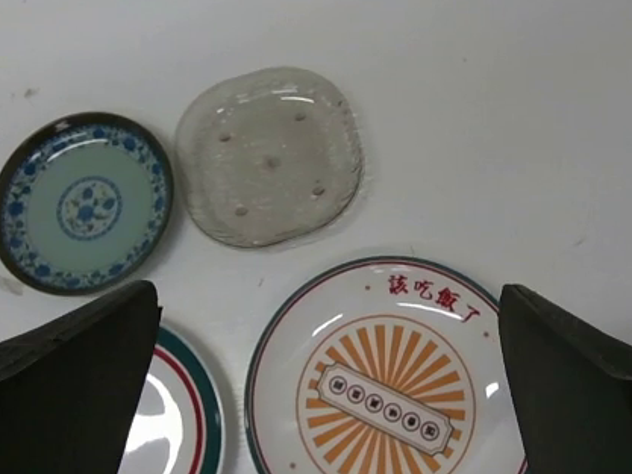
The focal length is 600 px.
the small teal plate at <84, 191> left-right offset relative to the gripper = Left 21.0 cm.
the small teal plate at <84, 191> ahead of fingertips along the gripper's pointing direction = 24.4 cm.
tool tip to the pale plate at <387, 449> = 29.3 cm.
